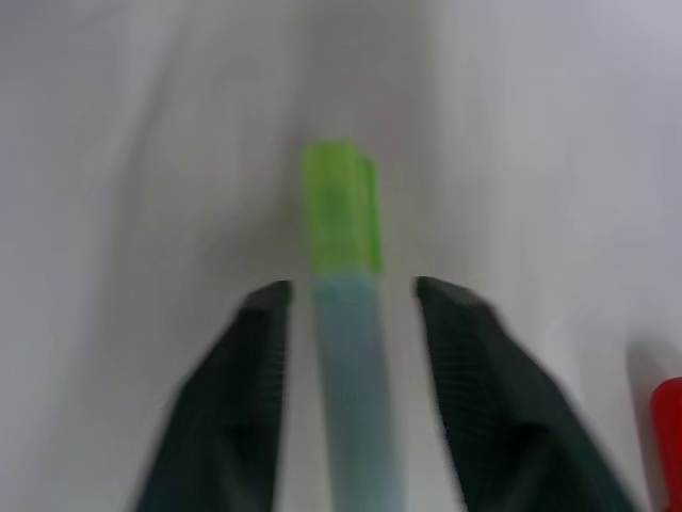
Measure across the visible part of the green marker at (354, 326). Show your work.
Actual size ~ 1.5 cm
Opposite edges: (317, 330), (379, 325)
Size in pixels = sqrt((379 - 317)**2 + (330 - 325)**2) = 62 px
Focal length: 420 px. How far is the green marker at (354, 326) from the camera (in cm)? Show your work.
Depth = focal length * actual size / size in pixels = 420 * 1.5 / 62 = 10.2 cm
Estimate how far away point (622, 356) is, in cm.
12.5
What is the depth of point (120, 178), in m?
0.134
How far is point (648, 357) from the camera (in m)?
0.126
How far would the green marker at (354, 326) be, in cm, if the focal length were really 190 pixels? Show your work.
Depth = focal length * actual size / size in pixels = 190 * 1.5 / 62 = 4.6 cm
